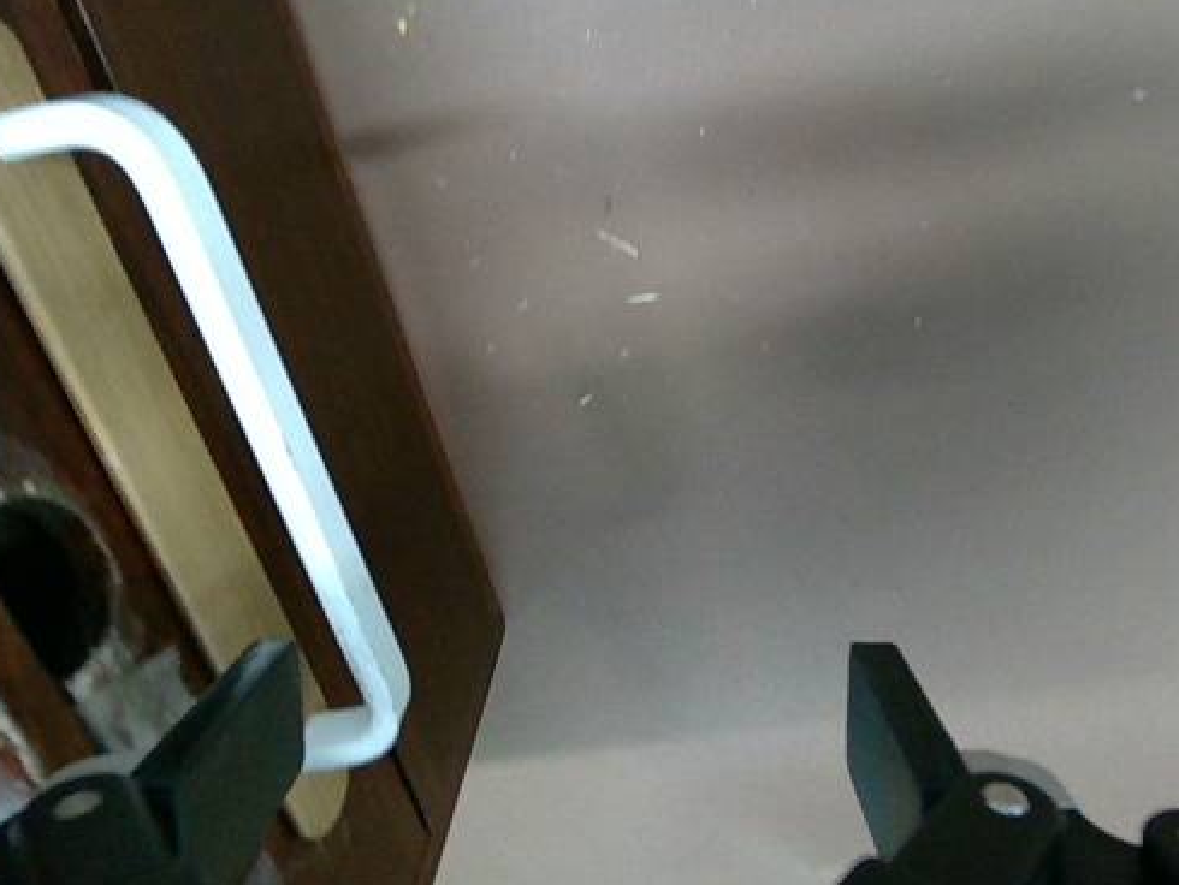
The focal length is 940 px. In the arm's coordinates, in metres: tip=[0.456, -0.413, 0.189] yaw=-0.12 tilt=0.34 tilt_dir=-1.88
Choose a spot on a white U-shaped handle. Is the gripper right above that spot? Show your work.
White U-shaped handle: pixel (217, 345)
Spot straight below the gripper: (635, 279)
Gap right in the picture ≈ -0.074 m
Gap up in the picture ≈ 0.045 m (measured in the arm's xy plane; from this camera angle, the point appears below the landing spot)
Picture right, in the arm's axes = (cos(yaw), sin(yaw)) = (cos(-0.12), sin(-0.12)) = (0.993, -0.120)
Picture up, in the arm's axes = (-sin(yaw), cos(yaw)) = (0.120, 0.993)
Move = gap right * picture right + gap up * picture up = -0.074 * (0.993, -0.120) + 0.045 * (0.120, 0.993) = (-0.068, 0.054) m
Goal = tip + move = (0.456, -0.413) + (-0.068, 0.054) = (0.388, -0.359) m
Length of the move = sqrt((-0.068)^2 + 0.054^2) = 0.087 m
Lined up (within 0.02 m)? 0.087 >= 0.02, so no
